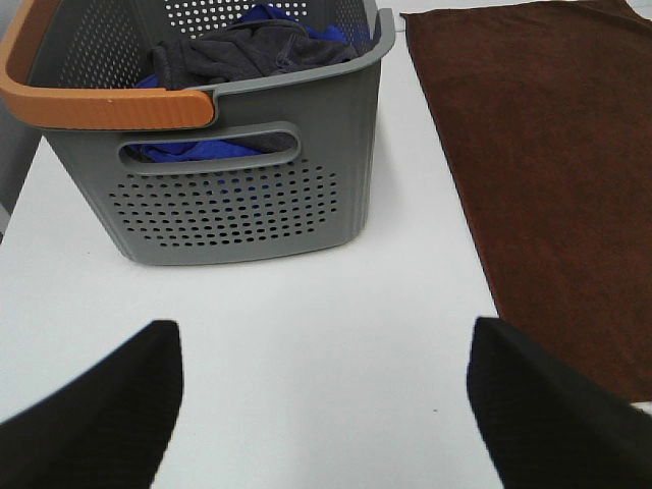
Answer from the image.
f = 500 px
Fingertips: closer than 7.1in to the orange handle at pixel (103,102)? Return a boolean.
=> false
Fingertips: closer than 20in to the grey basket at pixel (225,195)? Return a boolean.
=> true
